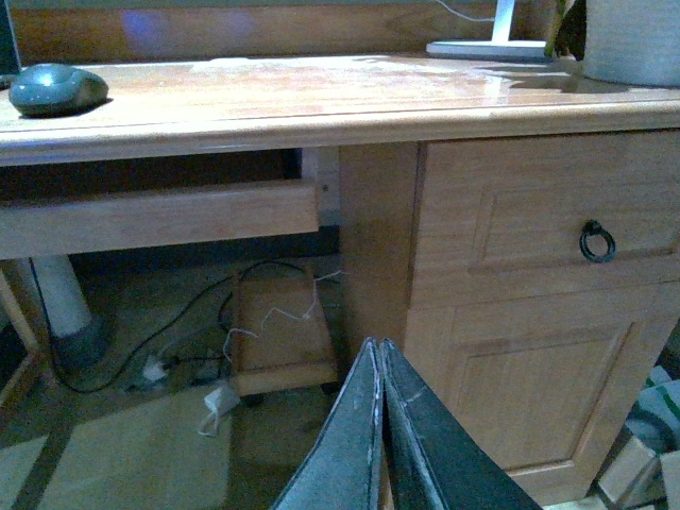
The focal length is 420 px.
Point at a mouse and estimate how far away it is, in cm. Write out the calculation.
Pixel: (56, 87)
Opposite edges: (56, 63), (60, 113)
Span in pixels = √((60 - 56)² + (113 - 63)²) = 50 px
True span ≈ 4.3 cm
Distance = focal length × true span / span in pixels = 420 × 4.3 / 50 = 36.1 cm
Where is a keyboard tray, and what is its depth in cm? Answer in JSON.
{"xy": [160, 218], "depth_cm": 36.8}
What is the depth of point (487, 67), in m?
0.612
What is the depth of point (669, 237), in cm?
49.8
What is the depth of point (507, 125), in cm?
37.7
